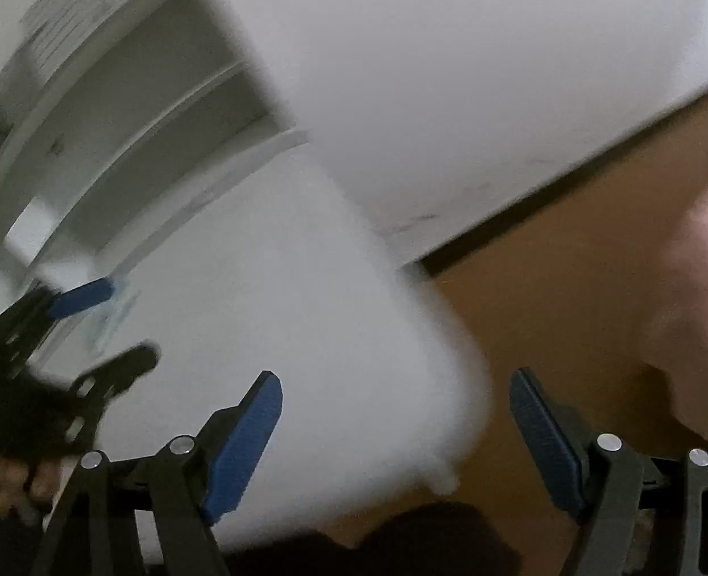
Relative to the camera, the spot at pixel x=356, y=63 sits at a depth of 565 millimeters.
The spot at pixel x=518, y=27 has a depth from the camera of 570 millimeters.
The direct distance between the spot at pixel x=550, y=76 and the spot at pixel x=356, y=63 works out to 538 millimeters.
The range offset of the spot at pixel x=581, y=46 beyond the spot at pixel x=301, y=493 is 469 millimeters.
Between the spot at pixel x=318, y=144 and the spot at pixel x=449, y=232, the greater distance from the camera belongs to the spot at pixel x=449, y=232.
